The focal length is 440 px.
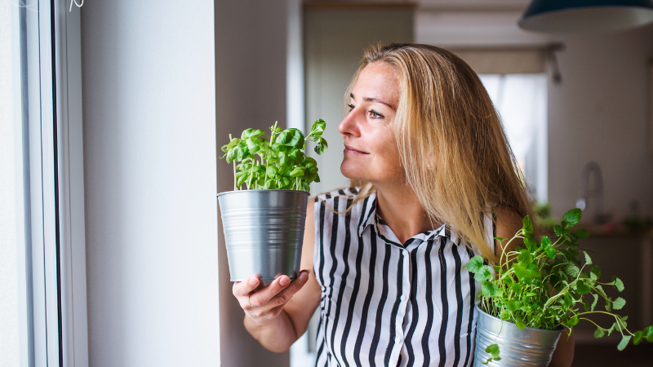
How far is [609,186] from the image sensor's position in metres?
4.12

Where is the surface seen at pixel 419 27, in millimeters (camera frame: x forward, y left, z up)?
(4453, -944, 1579)

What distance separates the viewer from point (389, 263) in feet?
3.36

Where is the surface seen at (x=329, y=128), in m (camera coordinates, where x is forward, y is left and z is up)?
(2.66, -0.02, 0.33)

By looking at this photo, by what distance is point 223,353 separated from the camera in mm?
792

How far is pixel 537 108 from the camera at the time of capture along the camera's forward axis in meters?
4.32

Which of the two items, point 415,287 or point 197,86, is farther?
point 415,287

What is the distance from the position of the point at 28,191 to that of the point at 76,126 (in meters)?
0.14

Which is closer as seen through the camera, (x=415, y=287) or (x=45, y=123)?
(x=45, y=123)

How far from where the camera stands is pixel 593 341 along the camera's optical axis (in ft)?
11.9

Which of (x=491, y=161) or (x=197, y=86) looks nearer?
(x=197, y=86)

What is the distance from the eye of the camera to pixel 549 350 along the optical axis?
73cm

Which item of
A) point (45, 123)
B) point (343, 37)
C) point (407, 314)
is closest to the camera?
point (45, 123)

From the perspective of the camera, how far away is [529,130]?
4.36 metres

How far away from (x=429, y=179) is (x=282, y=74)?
2.57 feet

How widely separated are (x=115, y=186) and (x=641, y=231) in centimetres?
403

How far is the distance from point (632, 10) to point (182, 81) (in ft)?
5.73

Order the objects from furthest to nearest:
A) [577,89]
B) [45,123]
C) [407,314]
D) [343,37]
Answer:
[577,89]
[343,37]
[407,314]
[45,123]

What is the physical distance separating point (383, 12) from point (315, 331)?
6.46 ft

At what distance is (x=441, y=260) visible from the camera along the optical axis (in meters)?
1.01

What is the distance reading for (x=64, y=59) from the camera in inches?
28.2

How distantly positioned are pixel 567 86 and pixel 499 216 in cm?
381

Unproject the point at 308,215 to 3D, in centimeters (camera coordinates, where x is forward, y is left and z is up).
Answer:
(112, 5, -8)
